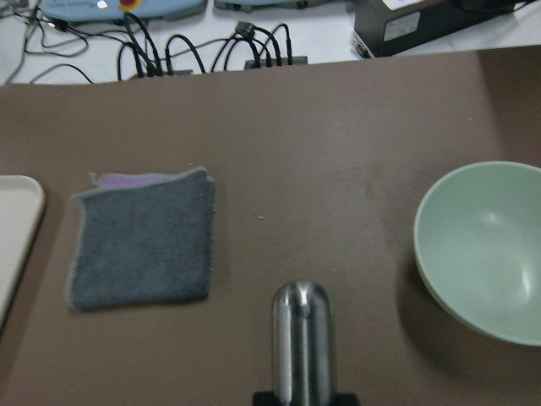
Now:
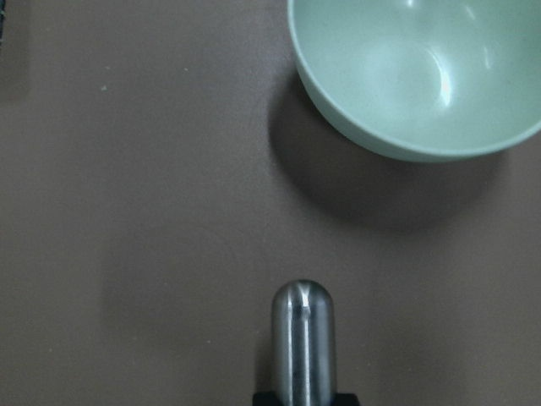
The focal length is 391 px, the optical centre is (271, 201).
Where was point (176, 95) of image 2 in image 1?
[331, 290]
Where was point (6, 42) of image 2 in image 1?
[216, 258]
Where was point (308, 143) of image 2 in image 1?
[430, 322]
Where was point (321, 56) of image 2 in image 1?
[434, 263]
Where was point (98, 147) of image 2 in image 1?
hidden
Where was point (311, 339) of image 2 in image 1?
moved
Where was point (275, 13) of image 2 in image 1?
[390, 226]
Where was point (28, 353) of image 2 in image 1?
out of view
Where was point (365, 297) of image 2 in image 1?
out of view
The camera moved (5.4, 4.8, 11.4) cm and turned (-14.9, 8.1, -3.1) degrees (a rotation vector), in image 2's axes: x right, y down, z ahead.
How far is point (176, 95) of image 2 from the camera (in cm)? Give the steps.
Same point in image 1: (331, 290)
Lens distortion: small
Without the rotation = (331, 290) rotated by (14.9, -8.1, 3.1) degrees = (272, 188)
Disparity in x = 272 - 176 = 96 px
Pixels from centre = 272 - 271 = 1 px
Depth = (focal length × move right - pixels from centre × move ahead) / disparity = (391 × 5.4 - 1 × 11.4) / 96 = (2111.4 - 11.4) / 96 = 2100 / 96 = 21.9 cm
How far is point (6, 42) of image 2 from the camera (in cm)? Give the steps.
Same point in image 1: (216, 258)
Lens distortion: small
Without the rotation = (216, 258) rotated by (14.9, -8.1, 3.1) degrees = (158, 151)
Disparity in x = 158 - 6 = 152 px
Pixels from centre = 158 - 271 = -113 px
Depth = (focal length × move right - pixels from centre × move ahead) / disparity = (391 × 5.4 - (-113) × 11.4) / 152 = (2111.4 - (-1288.2)) / 152 = 3399.6 / 152 = 22.4 cm
